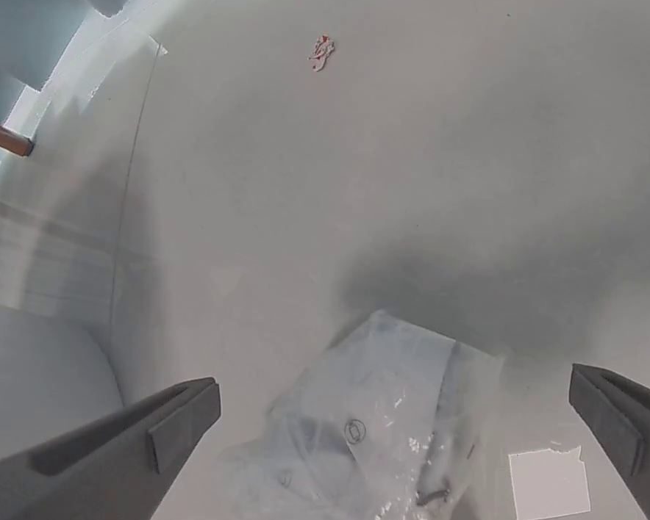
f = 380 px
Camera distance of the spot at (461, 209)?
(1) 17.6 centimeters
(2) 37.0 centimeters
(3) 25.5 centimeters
(1)
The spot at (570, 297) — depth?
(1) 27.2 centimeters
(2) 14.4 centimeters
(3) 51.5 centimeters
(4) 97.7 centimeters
(2)
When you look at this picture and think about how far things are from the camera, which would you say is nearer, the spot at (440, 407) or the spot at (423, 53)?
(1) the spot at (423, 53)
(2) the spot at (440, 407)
(2)
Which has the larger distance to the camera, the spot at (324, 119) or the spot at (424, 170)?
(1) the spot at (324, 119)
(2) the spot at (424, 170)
(1)
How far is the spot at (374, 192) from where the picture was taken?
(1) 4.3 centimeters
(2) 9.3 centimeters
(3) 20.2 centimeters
(3)
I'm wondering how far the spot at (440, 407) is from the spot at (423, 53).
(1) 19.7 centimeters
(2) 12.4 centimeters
(1)
